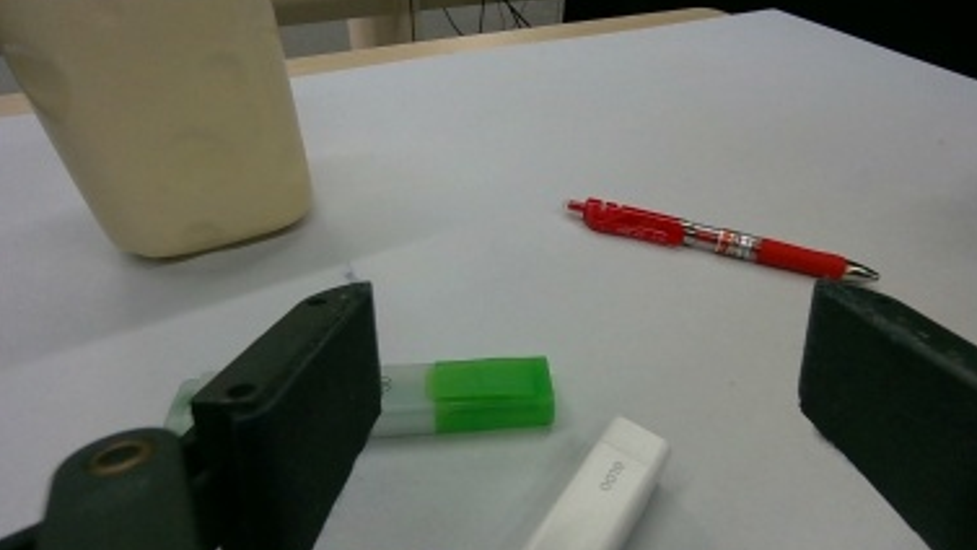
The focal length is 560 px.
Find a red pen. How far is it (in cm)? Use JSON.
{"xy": [612, 219], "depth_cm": 27.6}
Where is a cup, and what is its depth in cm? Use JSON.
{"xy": [141, 40], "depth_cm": 18.7}
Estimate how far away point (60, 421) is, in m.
0.179
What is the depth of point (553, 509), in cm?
15.1
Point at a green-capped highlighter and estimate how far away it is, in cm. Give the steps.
Position in the image: (475, 395)
Endpoints: (460, 363), (465, 432)
Span in pixels = √((465 - 460)² + (432 - 363)²) = 69 px
Physical span ≈ 2.3 cm
Depth = focal length × physical span / span in pixels = 560 × 2.3 / 69 = 18.7 cm
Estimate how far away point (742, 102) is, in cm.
42.5
